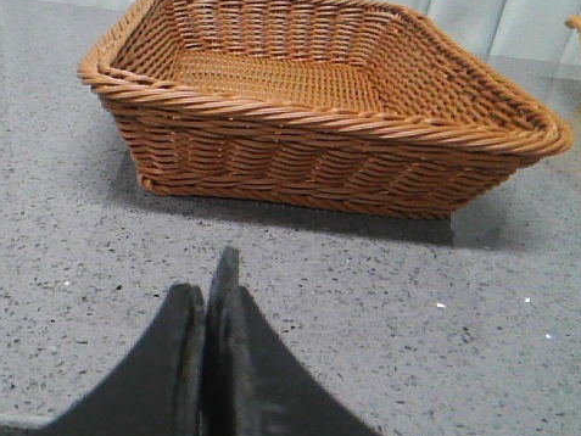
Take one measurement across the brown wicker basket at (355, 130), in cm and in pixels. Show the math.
Physical span: about 23.3 cm
Edge pixels: (82, 79), (566, 124)
Span in pixels = sqrt((566 - 82)^2 + (124 - 79)^2) = 486 px
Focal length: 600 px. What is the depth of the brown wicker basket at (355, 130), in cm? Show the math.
Depth = focal length * physical span / span in pixels = 600 * 23.3 / 486 = 28.8 cm
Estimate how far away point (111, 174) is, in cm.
33.5
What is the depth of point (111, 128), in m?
0.40
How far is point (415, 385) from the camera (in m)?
0.21
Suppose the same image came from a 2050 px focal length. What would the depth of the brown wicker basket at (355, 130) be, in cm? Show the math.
Depth = focal length * physical span / span in pixels = 2050 * 23.3 / 486 = 98.3 cm
